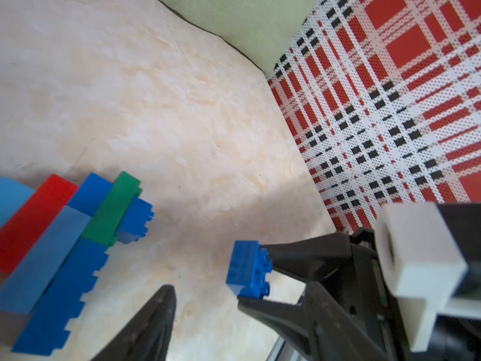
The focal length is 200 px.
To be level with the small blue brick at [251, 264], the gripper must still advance 41 mm.
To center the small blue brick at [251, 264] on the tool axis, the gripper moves 9 mm right and 28 mm down.
